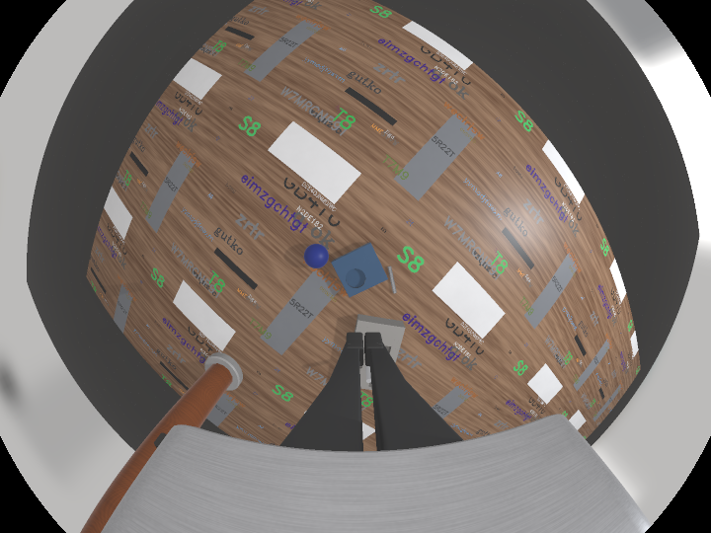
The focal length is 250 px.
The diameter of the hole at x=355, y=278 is 1.3 inches.
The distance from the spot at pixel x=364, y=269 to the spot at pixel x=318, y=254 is 3.0 inches.
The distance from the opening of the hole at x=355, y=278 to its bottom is 0.3 inches.
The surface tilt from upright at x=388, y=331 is 88 deg.
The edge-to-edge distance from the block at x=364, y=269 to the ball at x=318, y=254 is 0.2 inches.
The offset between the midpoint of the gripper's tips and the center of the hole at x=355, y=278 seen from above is 0.9 inches.
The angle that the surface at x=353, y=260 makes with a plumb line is 89 deg.
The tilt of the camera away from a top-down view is 10 deg.
